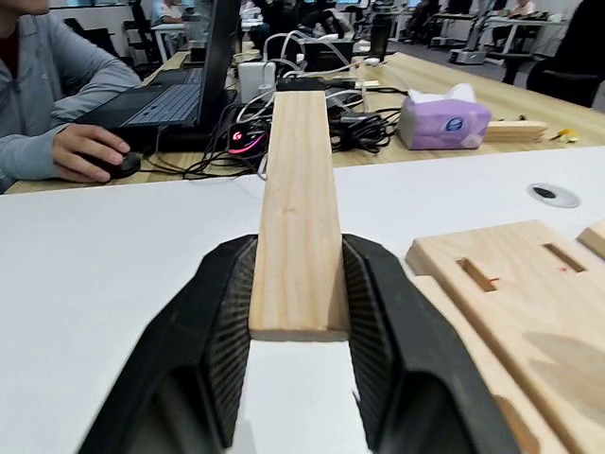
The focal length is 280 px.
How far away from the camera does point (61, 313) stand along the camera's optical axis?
239 millimetres

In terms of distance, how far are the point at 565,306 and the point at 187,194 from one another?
411 mm

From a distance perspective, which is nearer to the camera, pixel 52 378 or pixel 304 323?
pixel 304 323

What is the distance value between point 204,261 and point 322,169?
0.237 feet

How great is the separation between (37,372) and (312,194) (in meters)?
0.236

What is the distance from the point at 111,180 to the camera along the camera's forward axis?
0.433 metres

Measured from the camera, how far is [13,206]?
369mm

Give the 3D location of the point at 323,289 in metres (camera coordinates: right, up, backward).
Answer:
(0.007, -0.017, -0.089)

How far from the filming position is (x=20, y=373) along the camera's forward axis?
19.8cm

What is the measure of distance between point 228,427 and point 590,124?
934mm

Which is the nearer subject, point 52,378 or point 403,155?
point 52,378

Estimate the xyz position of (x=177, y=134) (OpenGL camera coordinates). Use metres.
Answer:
(-0.214, 0.174, -0.496)

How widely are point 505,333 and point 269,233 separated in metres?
0.188

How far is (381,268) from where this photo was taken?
7.4 centimetres

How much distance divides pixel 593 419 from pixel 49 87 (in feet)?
3.277

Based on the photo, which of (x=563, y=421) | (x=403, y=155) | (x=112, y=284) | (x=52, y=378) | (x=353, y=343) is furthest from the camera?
(x=403, y=155)

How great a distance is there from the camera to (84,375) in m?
0.199

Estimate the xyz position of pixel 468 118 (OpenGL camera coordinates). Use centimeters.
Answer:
(28.0, 19.5, -48.0)

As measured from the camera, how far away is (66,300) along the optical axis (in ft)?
0.821

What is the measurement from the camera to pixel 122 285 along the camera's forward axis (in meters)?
0.265

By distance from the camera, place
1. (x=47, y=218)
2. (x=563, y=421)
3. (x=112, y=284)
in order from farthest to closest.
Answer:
(x=47, y=218) → (x=112, y=284) → (x=563, y=421)

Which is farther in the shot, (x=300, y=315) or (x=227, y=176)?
(x=227, y=176)

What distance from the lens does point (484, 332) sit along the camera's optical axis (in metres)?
0.200
